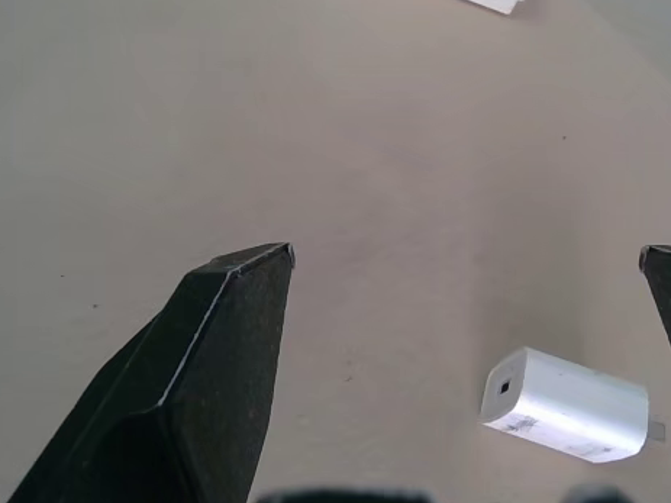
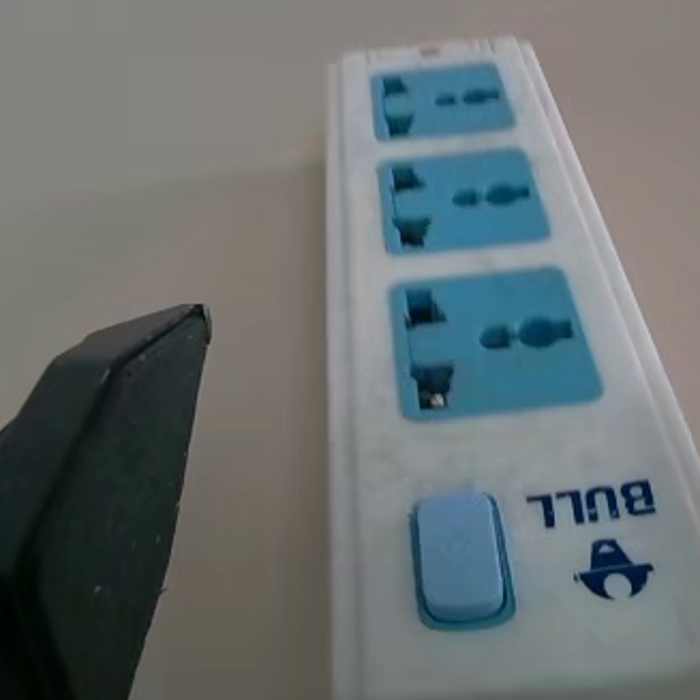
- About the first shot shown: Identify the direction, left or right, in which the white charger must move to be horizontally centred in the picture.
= left
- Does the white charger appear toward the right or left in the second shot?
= right
